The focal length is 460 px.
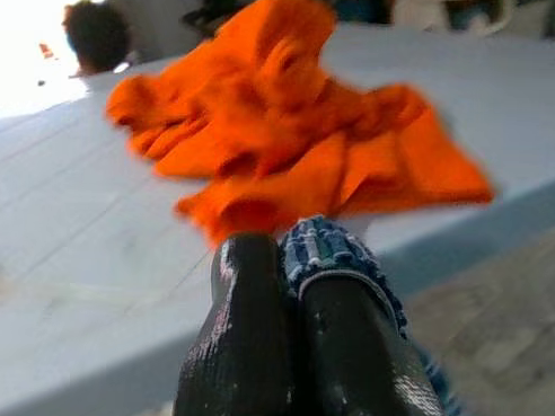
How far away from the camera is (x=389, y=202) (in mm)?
278

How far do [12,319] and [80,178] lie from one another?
6.99 inches

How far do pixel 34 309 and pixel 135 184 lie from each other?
0.451 ft

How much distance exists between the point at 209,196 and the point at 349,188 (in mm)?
84

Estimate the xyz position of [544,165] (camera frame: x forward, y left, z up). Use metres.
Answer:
(0.306, -0.173, 0.028)

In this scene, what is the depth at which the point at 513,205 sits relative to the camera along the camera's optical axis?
280 mm

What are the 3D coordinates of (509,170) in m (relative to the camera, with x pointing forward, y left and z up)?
(0.305, -0.150, 0.024)

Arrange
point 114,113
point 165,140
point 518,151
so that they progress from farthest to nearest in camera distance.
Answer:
1. point 114,113
2. point 165,140
3. point 518,151

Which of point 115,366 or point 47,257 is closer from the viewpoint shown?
point 115,366

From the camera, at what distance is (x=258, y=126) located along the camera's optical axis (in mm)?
319

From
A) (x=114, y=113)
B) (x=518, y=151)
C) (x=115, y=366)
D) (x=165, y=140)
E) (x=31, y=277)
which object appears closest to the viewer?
(x=115, y=366)

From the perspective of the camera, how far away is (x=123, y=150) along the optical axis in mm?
425

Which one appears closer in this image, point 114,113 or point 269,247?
point 269,247

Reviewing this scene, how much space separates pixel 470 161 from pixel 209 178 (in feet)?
0.576

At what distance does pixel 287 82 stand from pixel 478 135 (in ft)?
0.507

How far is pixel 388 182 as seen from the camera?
282mm

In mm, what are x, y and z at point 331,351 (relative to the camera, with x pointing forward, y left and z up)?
(62, -7, -19)

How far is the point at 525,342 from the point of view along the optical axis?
1.078m

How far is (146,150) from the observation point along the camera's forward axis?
1.296ft

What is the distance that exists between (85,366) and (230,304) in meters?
0.159

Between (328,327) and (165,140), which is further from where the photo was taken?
(165,140)

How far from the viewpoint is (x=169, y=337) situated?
20.7cm

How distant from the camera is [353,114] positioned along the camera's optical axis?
33.8cm
